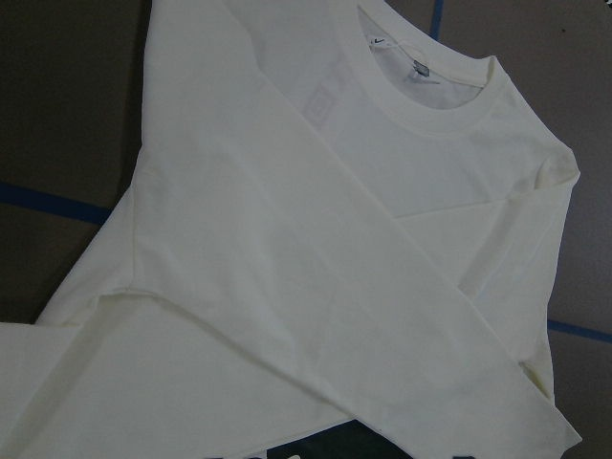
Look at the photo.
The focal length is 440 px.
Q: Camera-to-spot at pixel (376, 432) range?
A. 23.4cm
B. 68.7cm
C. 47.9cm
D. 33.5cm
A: D
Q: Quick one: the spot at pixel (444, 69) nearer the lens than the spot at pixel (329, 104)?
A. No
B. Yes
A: A
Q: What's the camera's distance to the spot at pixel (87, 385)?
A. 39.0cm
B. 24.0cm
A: B
